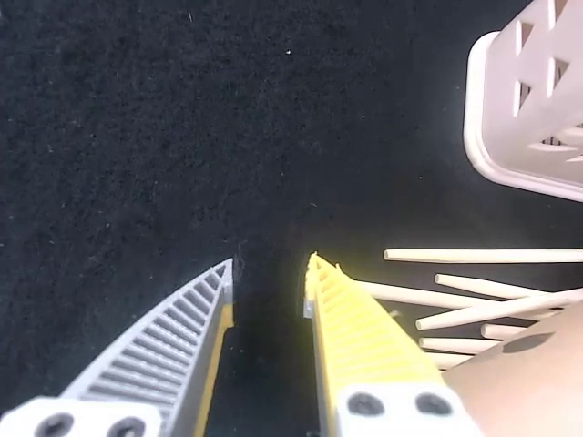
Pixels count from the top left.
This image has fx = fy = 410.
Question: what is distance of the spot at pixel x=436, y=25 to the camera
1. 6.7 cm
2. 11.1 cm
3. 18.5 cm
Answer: 3

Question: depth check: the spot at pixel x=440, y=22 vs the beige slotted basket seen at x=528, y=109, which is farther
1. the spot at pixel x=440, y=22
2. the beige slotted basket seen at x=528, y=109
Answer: 1

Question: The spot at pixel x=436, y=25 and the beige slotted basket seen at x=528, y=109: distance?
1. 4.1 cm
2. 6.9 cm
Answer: 2

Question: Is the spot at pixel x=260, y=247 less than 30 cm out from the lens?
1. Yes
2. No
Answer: 1

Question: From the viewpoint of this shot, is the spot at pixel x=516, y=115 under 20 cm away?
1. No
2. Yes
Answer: 2

